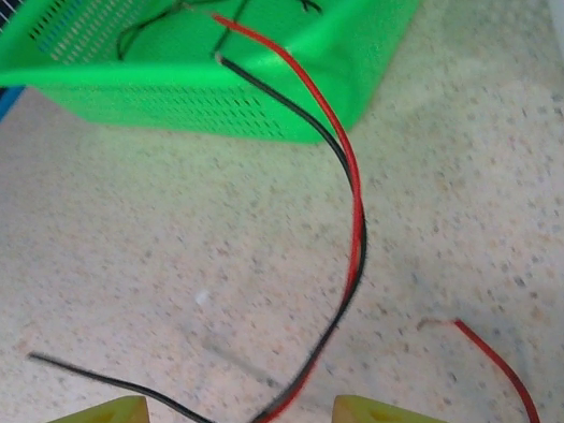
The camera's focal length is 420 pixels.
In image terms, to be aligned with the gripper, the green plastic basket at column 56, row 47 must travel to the right.
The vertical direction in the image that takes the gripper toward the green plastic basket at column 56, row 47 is up.
